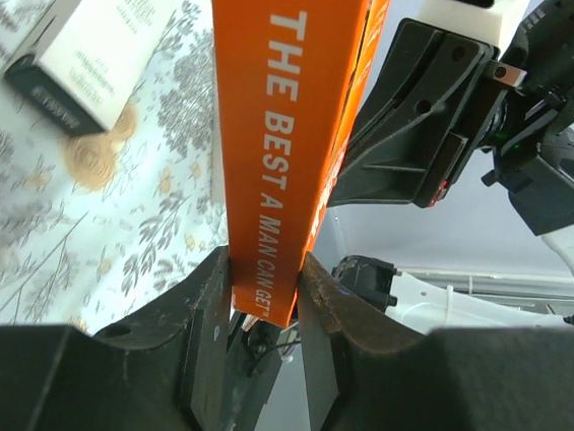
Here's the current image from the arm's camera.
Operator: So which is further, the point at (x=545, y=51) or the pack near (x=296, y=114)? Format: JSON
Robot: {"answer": "point at (x=545, y=51)"}
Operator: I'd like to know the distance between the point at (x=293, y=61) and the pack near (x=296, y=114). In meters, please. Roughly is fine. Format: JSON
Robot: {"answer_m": 0.01}
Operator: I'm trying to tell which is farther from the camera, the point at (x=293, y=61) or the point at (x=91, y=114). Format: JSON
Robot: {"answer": "point at (x=91, y=114)"}
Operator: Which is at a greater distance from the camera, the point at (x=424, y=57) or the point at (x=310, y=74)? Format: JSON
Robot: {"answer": "point at (x=424, y=57)"}
